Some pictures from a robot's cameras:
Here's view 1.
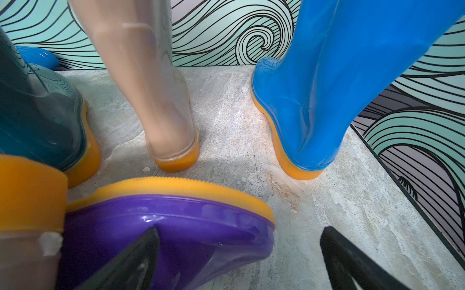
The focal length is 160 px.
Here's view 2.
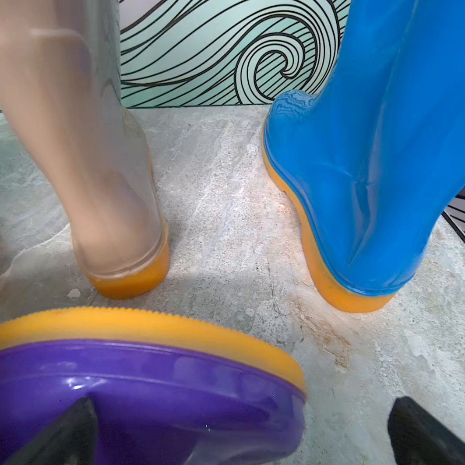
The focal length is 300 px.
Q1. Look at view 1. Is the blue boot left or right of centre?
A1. right

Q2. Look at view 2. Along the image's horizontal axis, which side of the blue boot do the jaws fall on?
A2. left

